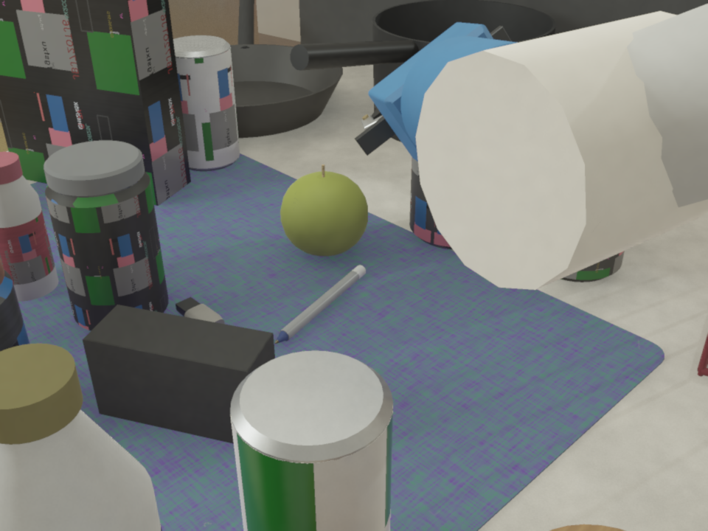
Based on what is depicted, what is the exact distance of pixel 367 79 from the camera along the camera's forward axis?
1054mm

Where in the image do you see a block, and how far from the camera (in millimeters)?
(172, 369), 448 millimeters

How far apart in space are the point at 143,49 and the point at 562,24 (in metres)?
0.508

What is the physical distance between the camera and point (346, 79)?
1055mm

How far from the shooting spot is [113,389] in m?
0.472

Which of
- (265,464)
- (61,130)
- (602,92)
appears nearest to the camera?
(602,92)

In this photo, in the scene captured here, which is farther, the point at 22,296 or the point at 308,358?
the point at 22,296

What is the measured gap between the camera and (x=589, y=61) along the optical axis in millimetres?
273

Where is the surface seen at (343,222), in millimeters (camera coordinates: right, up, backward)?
(-8, 34, -615)

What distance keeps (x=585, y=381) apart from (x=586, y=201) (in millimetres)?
282

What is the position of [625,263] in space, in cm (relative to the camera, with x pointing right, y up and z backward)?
(22.1, 0.2, -64.2)

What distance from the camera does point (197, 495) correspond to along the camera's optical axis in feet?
1.417

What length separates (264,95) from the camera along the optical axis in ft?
3.231

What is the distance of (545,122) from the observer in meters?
0.262

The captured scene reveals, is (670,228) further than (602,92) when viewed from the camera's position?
Yes

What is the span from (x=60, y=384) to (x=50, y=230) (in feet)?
1.670

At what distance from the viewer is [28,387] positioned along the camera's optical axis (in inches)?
8.76

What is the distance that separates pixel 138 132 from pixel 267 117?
18.9cm

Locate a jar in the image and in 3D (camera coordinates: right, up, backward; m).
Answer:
[105, 229], at (-0.161, 0.023, -0.511)
